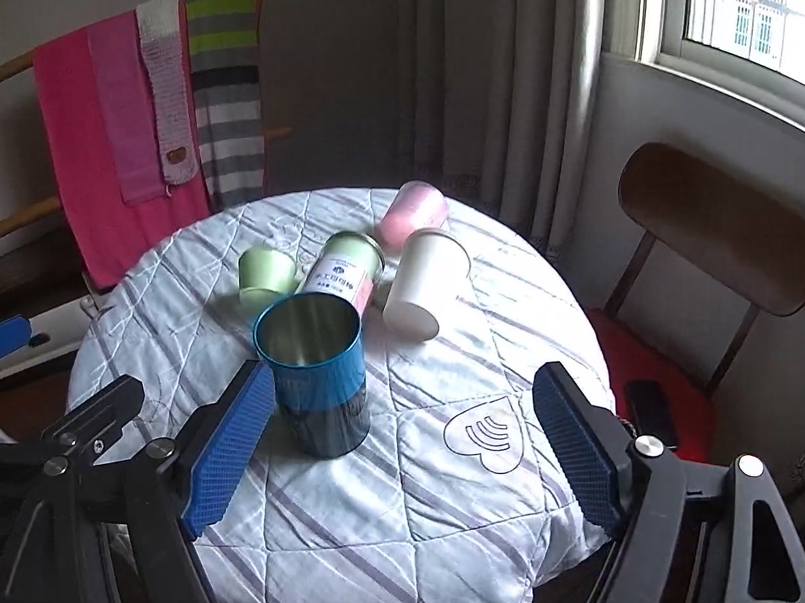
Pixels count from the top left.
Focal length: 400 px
true width of the white cup located at <435, 262> ... 5.7 cm
longest extent of the white cup located at <435, 262> ... 10.6 cm
real distance the quilted cloth located at <410, 547> to the white cup located at <435, 262> ... 23.9 cm
